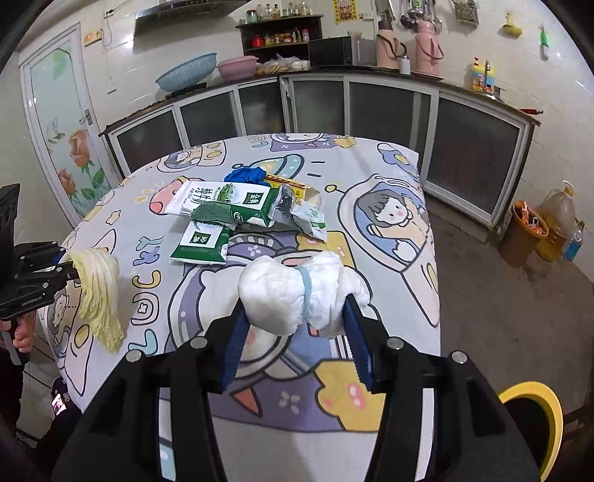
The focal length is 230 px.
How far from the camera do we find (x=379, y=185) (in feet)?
1.32

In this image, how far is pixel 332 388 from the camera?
0.17 meters

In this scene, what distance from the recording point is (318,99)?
4.580ft

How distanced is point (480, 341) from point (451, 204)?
73.1 centimetres

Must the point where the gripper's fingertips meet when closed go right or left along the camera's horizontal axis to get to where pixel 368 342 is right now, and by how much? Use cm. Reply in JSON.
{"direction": "right", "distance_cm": 2.6}

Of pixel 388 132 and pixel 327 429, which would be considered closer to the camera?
pixel 327 429

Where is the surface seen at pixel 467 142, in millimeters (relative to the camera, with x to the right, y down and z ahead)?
(820, -478, 789)

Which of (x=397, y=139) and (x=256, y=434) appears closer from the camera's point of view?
(x=256, y=434)

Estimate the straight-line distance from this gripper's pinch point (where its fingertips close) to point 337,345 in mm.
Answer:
110

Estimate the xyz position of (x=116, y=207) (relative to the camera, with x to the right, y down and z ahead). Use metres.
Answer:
(-0.475, -0.089, 0.456)

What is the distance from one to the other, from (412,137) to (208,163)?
3.412ft

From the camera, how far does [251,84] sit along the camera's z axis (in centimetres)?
144.3

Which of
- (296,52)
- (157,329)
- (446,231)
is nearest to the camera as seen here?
(157,329)

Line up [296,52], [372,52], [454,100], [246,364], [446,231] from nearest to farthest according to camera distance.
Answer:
[246,364] → [454,100] → [446,231] → [372,52] → [296,52]

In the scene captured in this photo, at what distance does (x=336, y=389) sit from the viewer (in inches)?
6.80

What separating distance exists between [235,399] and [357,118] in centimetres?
147.6

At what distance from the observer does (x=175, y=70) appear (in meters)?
1.08

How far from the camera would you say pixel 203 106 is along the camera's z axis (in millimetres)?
1324

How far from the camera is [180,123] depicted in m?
1.27

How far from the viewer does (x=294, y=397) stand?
0.17 metres

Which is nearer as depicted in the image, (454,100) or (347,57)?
(454,100)

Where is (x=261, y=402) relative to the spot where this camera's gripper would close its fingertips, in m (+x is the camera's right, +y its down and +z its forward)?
(-0.033, 0.109, 0.038)

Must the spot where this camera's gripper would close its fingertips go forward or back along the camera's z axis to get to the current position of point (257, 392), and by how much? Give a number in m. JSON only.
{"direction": "forward", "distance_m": 0.046}

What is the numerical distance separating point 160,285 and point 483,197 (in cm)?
131.4

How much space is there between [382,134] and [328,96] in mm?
478

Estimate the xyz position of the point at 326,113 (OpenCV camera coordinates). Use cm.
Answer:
(21.1, -90.2, 141.8)

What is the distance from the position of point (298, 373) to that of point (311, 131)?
69.22 inches
